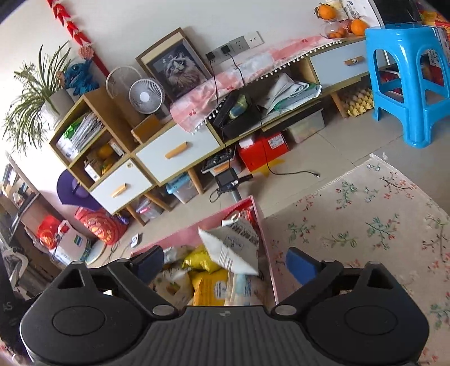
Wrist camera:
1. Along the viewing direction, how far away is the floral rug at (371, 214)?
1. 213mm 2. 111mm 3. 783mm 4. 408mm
1. 213mm
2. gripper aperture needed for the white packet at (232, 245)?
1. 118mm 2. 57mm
2. 57mm
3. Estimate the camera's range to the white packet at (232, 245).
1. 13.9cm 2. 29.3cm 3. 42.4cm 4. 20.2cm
4. 20.2cm
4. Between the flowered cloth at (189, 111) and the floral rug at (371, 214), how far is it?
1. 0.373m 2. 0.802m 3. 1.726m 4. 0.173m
2. 0.802m
